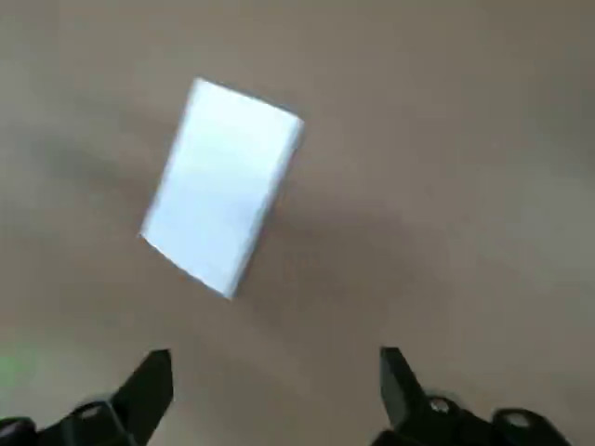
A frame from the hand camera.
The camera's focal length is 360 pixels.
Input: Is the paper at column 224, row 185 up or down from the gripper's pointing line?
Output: up
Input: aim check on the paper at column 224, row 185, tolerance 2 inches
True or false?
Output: false
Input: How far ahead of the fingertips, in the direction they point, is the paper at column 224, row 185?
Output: roughly 10.5 inches
